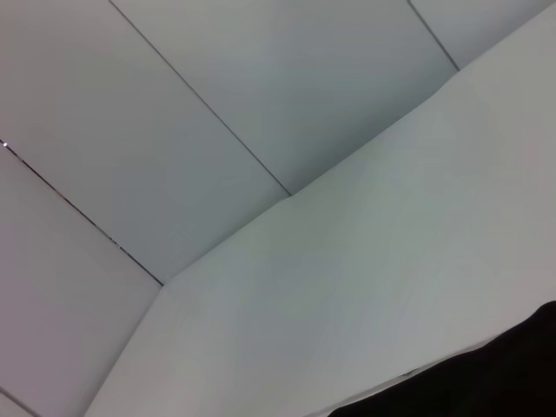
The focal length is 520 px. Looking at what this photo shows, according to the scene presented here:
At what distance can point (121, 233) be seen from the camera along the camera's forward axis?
3.774 feet

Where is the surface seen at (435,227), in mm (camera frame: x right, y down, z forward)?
(161, 18, 558)

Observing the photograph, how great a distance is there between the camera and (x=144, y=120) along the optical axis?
101.7 centimetres

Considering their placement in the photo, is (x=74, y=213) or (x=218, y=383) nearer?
(x=218, y=383)

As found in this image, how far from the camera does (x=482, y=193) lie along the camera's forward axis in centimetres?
54.5

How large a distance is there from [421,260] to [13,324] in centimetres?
74.4

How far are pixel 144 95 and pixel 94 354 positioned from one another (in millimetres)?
504

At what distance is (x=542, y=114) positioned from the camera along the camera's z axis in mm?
583

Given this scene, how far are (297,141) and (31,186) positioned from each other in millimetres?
541

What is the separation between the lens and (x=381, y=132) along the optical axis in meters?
0.935

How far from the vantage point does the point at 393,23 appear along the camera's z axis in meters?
0.915

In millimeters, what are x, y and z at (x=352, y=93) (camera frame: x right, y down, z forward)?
(128, -216, 976)

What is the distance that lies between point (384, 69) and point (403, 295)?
0.564m

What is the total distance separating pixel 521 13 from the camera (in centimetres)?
88.3

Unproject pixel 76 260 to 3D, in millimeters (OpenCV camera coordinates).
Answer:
(-420, 102, 1075)

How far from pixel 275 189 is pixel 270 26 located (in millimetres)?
310

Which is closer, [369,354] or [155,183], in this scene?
[369,354]

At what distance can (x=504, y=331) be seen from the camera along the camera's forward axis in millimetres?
383

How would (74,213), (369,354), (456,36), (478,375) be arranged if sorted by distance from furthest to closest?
(74,213) > (456,36) > (369,354) > (478,375)

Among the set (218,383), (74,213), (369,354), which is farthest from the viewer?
(74,213)

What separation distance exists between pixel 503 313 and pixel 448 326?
0.047 meters

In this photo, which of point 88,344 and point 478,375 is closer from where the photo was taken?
point 478,375

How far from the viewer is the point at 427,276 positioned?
500mm
